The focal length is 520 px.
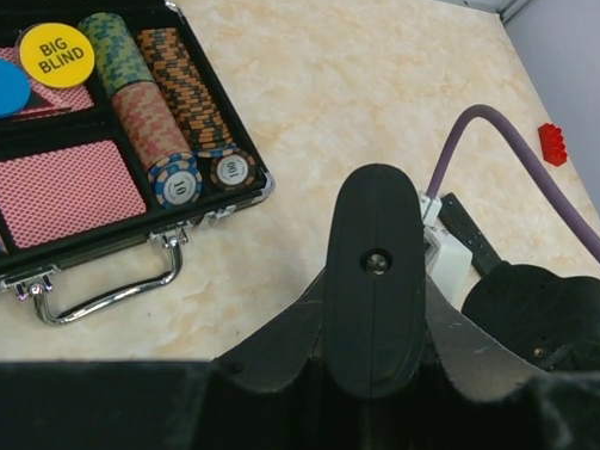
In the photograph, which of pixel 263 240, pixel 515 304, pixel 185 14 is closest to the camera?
pixel 515 304

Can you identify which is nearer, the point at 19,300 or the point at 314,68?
the point at 19,300

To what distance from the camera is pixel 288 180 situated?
515mm

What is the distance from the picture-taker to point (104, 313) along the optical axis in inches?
15.52

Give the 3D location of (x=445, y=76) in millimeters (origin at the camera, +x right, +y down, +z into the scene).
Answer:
(210, -214, 716)

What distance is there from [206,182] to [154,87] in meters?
0.087

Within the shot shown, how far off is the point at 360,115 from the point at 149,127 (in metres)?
0.266

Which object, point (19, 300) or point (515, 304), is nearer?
point (515, 304)

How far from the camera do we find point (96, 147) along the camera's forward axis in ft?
1.371

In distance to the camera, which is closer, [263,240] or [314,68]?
[263,240]

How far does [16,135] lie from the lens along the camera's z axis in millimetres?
405

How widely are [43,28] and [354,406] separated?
1.440 ft

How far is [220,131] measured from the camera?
0.451m

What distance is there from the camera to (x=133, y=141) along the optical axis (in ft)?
1.394

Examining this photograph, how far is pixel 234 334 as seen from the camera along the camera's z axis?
0.429 meters

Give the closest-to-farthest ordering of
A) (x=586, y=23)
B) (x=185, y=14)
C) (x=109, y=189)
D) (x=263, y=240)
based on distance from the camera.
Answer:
(x=109, y=189) → (x=263, y=240) → (x=185, y=14) → (x=586, y=23)

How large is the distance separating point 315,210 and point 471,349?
1.433 feet

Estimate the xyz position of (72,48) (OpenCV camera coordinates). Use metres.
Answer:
(-0.176, -0.139, 0.426)

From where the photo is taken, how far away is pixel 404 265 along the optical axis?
3.07 inches

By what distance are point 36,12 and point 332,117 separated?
28.8 centimetres

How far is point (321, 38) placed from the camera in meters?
0.626

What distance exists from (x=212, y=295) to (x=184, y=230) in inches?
2.35

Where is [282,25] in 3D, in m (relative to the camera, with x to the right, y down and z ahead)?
(-0.020, -0.233, 0.602)
